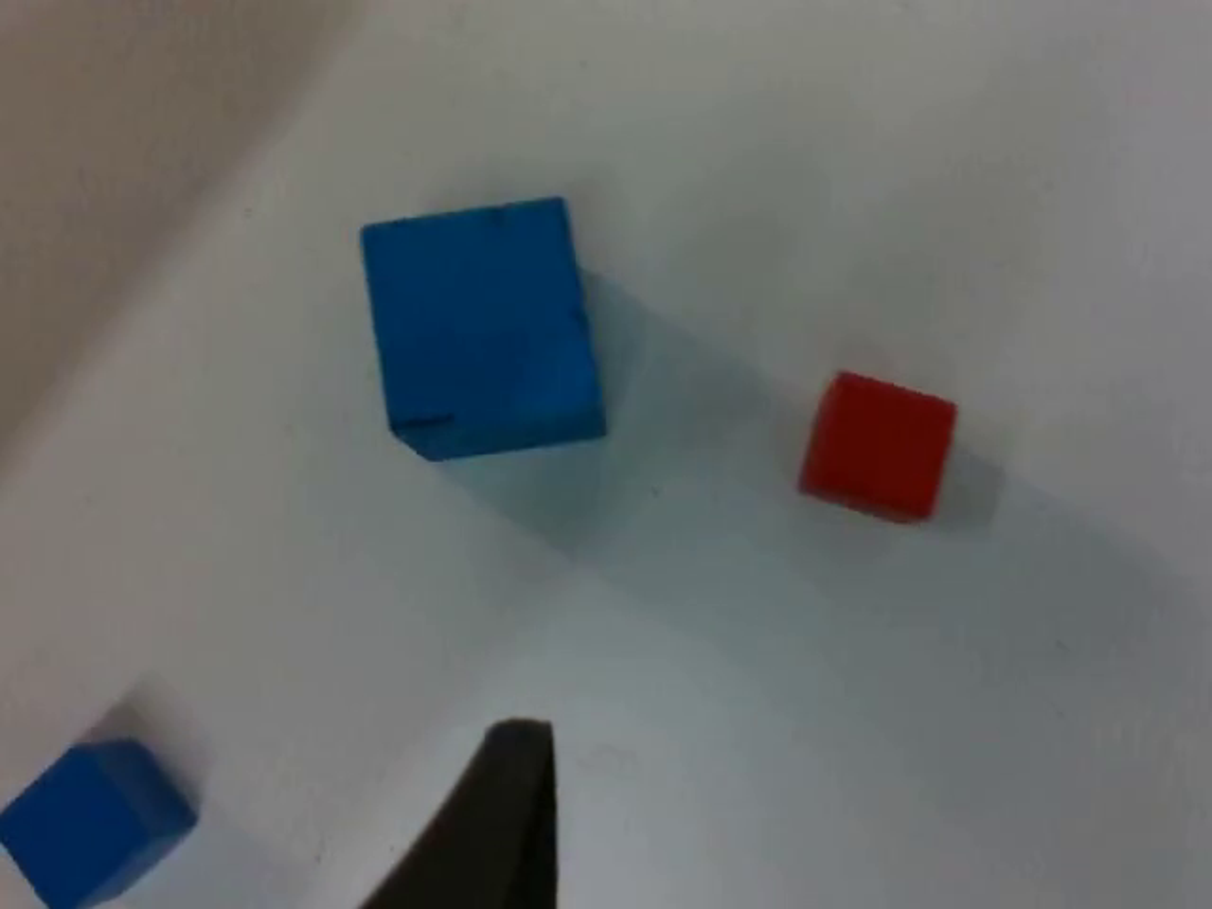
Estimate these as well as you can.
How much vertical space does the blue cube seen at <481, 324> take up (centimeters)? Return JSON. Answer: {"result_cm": 5.3}
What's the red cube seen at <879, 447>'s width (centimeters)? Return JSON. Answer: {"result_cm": 3.2}
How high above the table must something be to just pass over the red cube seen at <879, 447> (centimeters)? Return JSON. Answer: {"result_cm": 2.9}
